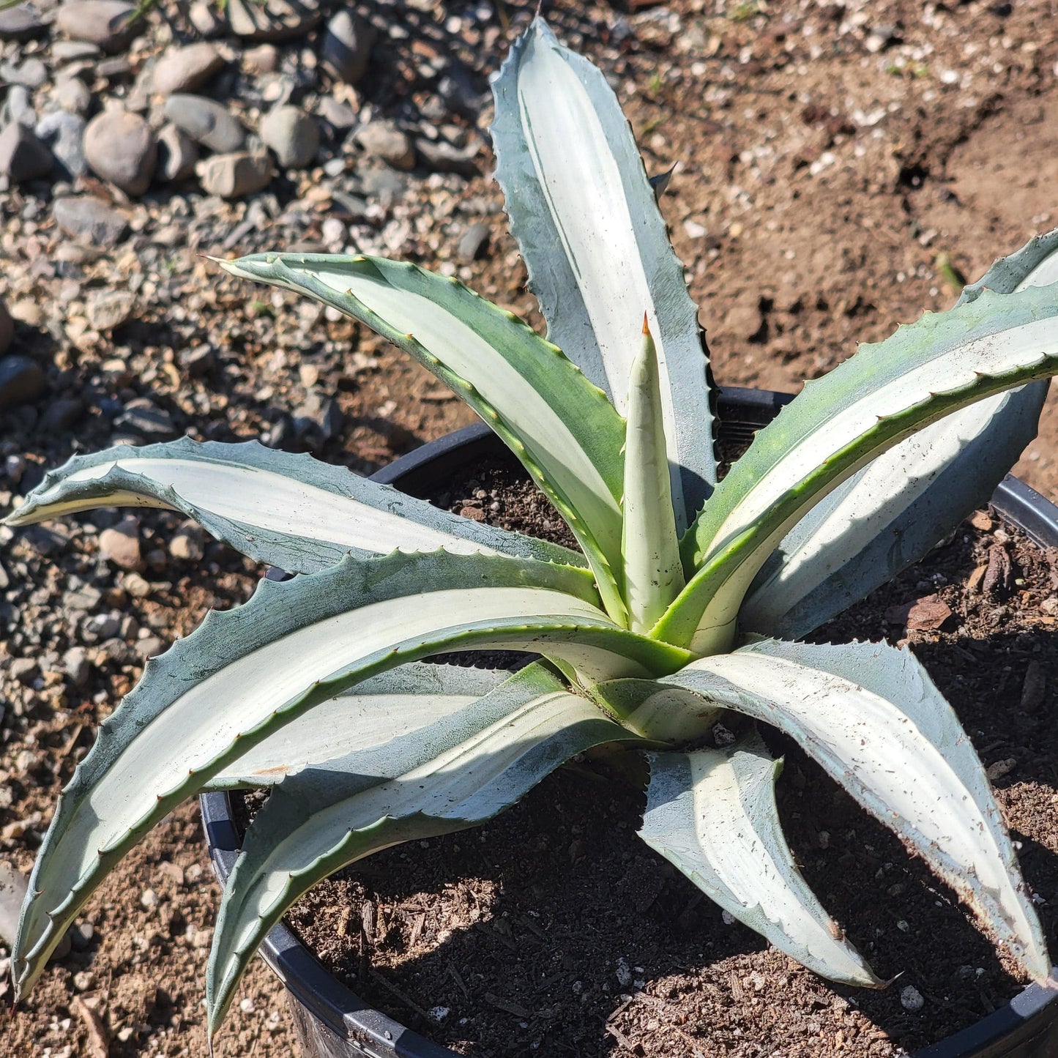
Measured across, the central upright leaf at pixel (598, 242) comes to 49 millimetres.
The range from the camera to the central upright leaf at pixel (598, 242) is 603 millimetres.
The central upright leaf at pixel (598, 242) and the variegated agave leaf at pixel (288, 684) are 208 millimetres apart.
